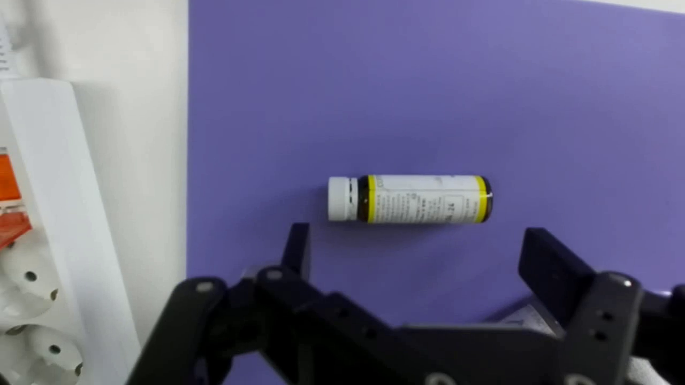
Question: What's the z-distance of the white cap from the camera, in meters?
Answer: Approx. 0.189 m.

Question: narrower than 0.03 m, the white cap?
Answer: Yes.

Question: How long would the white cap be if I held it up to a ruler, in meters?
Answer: Approx. 0.021 m.

